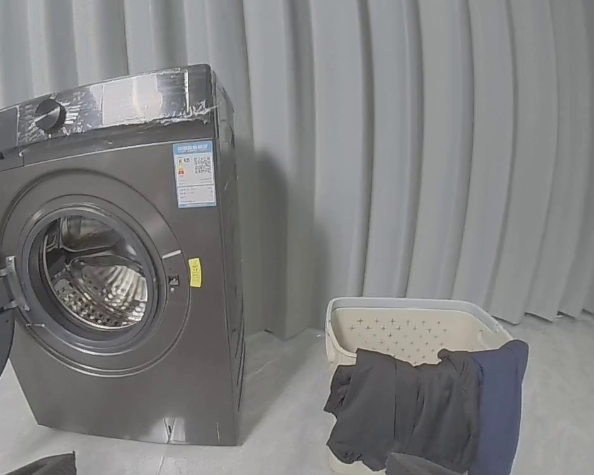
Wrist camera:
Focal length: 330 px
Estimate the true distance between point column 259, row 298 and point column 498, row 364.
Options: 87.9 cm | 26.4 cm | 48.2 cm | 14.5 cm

87.9 cm

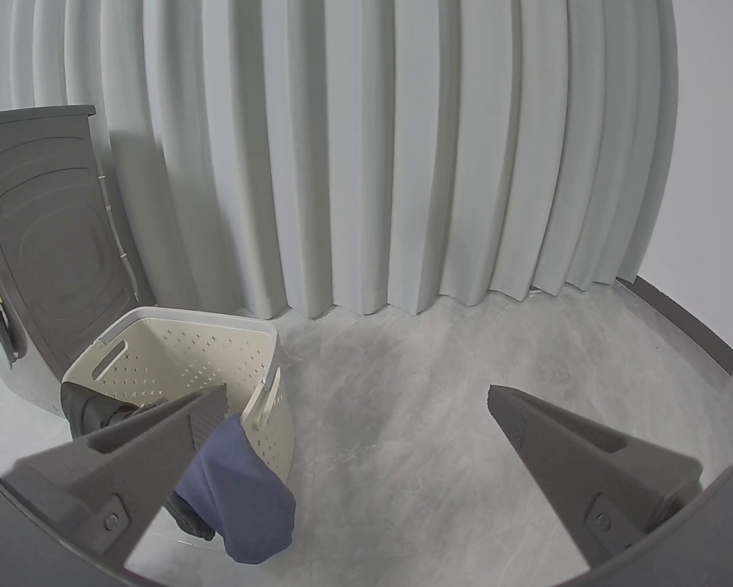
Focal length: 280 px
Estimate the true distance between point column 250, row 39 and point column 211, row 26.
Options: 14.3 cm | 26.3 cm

14.3 cm

